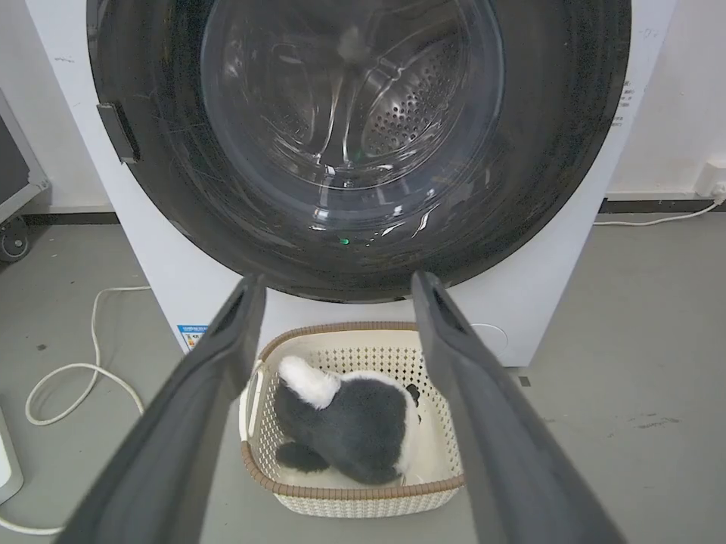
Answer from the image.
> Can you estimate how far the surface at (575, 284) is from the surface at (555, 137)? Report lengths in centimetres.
59.8 cm
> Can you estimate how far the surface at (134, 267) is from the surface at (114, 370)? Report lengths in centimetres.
33.8 cm
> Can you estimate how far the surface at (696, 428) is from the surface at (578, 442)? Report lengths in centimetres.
20.3 cm
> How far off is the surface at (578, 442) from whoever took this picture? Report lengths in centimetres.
58.4 cm
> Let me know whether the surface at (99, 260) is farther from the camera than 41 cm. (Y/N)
Y
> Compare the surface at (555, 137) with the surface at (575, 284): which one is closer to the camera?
The surface at (555, 137)
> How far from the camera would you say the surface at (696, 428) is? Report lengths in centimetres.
59.3 cm
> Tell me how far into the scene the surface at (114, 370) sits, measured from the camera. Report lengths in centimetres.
69.6 cm
